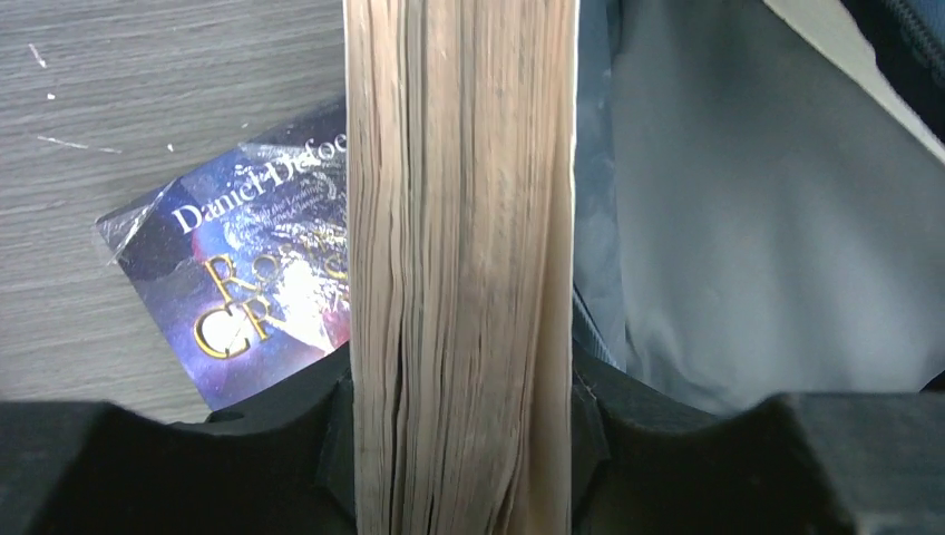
How big is the sideways gap from the hand to the book at 464,73, and which way in centimeters?

0.2 centimeters right.

Report the depth value at the book at 464,73.
Options: 7.7 centimeters | 4.4 centimeters | 23.2 centimeters | 13.3 centimeters

7.7 centimeters

